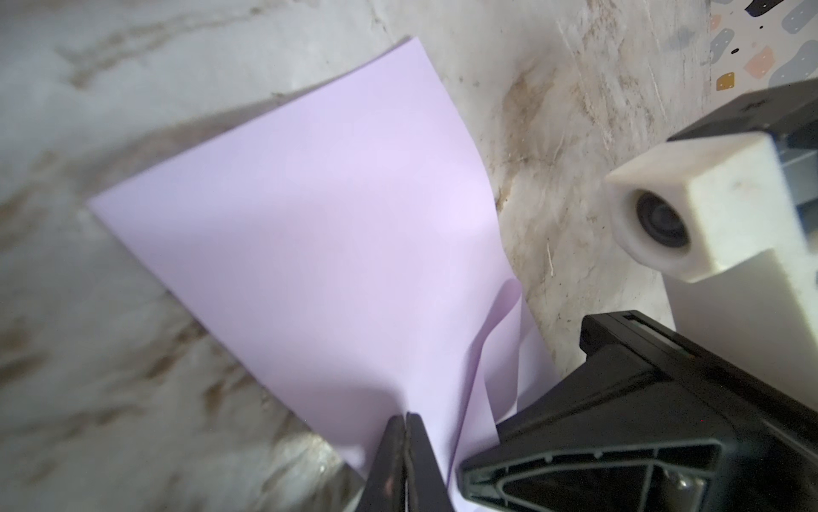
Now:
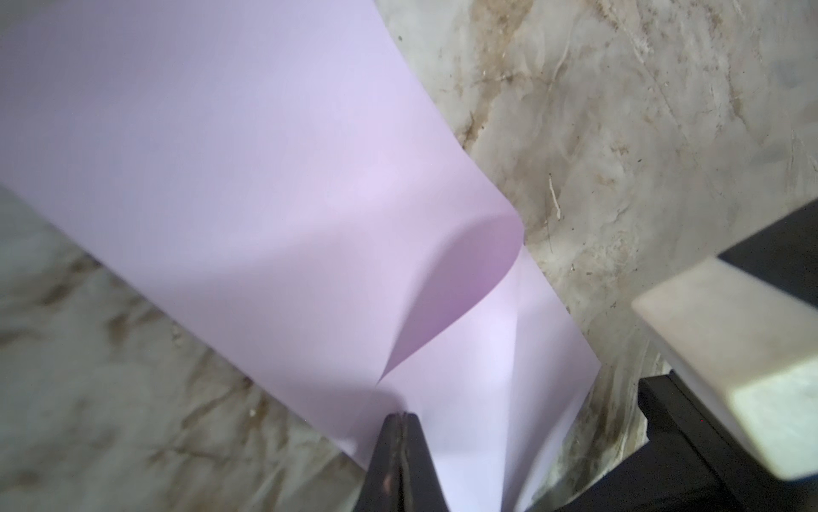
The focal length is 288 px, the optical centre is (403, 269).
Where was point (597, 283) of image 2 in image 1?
[573, 329]
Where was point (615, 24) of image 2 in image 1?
[592, 119]
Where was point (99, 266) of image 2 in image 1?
[203, 335]
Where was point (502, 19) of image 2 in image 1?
[523, 111]
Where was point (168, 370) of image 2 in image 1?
[254, 435]
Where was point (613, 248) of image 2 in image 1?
[585, 299]
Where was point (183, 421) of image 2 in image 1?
[264, 484]
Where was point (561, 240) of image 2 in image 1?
[552, 293]
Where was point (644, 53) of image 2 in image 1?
[609, 142]
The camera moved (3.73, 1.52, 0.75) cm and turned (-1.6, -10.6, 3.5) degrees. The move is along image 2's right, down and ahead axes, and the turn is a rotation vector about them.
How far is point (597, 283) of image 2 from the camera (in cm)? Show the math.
Same point in image 1: (573, 329)
Lens distortion: small
Without the rotation = (573, 329) rotated by (1.6, 10.6, -3.5) degrees = (657, 315)
Shift in x = 657 - 597 = 60 px
Pixels from centre = 657 - 403 = 254 px
Depth = (focal length * move right - pixels from centre * move ahead) / shift = (288 * 3.73 - 254 * 0.75) / 60 = (1074.24 - 190.5) / 60 = 883.74 / 60 = 14.7 cm
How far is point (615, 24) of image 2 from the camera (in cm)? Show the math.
Same point in image 1: (592, 119)
Lens distortion: small, but non-square pixels can throw off triangulation
Depth by eye ~ 14.8 cm
